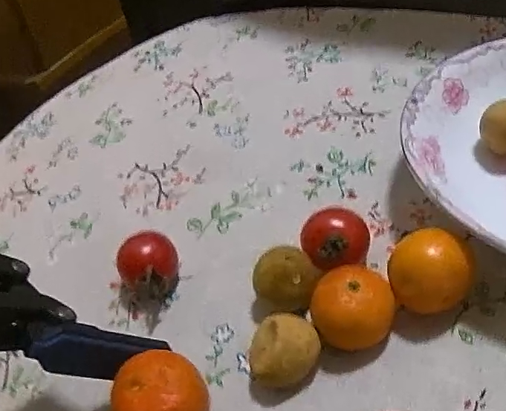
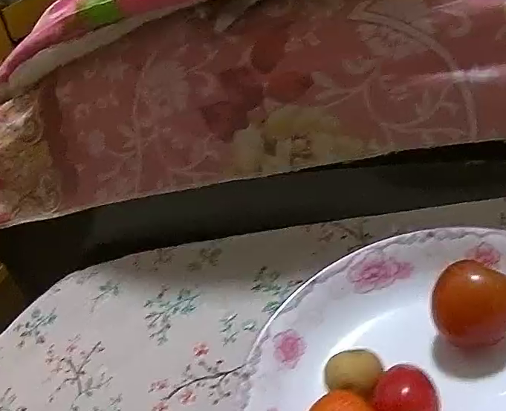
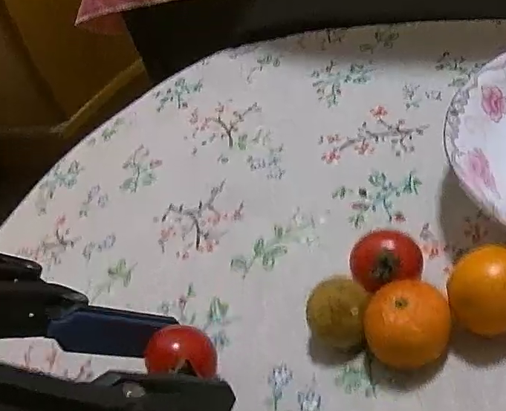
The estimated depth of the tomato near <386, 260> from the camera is 20.0 cm.
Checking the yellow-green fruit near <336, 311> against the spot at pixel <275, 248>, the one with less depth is the yellow-green fruit near <336, 311>.
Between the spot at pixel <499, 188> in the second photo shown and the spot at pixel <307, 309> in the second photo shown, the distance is 13.7 cm.
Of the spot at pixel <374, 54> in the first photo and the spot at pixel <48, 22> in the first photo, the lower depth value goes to the spot at pixel <374, 54> in the first photo.
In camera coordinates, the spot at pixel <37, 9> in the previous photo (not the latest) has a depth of 97.0 cm.
